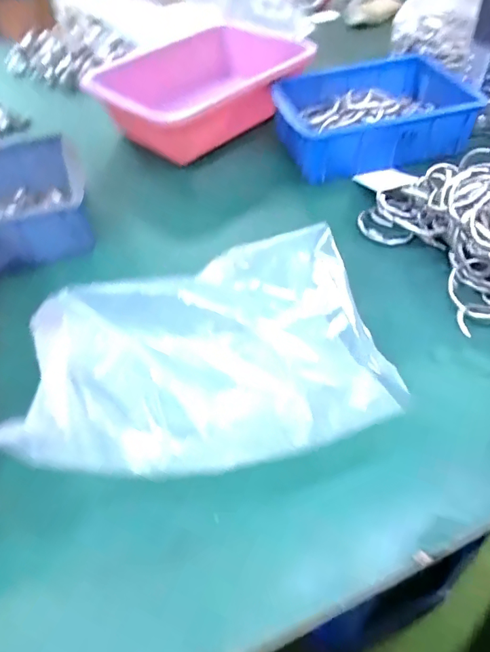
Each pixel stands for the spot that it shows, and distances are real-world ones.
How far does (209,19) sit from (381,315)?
0.80 metres

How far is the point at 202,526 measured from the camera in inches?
12.71

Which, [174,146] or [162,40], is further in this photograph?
[162,40]

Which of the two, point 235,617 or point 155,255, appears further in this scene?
point 155,255

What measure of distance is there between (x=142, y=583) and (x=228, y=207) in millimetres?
431

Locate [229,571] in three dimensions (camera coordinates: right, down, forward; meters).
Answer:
(-0.011, 0.164, 0.305)

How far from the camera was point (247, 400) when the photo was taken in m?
0.30

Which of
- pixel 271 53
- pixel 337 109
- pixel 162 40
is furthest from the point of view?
pixel 162 40

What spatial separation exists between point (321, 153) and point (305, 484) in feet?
1.31

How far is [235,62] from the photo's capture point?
29.27 inches

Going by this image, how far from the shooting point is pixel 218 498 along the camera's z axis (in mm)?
334

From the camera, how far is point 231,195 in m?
0.59

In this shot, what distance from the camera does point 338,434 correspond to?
30.0 cm

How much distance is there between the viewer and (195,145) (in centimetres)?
61.5

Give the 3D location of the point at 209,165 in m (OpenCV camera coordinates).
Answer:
(-0.048, -0.217, 0.618)

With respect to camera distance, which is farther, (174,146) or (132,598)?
(174,146)

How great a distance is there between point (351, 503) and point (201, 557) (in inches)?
4.37

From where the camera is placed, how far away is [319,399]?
303 millimetres

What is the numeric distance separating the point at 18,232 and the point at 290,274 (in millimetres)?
317

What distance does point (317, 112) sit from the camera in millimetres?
642

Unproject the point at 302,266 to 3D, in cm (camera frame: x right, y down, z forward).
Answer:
(4.1, -4.3, 33.1)

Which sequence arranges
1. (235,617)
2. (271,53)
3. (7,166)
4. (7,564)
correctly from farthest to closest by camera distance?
(271,53) → (7,166) → (7,564) → (235,617)

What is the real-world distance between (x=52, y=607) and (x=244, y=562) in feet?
0.42
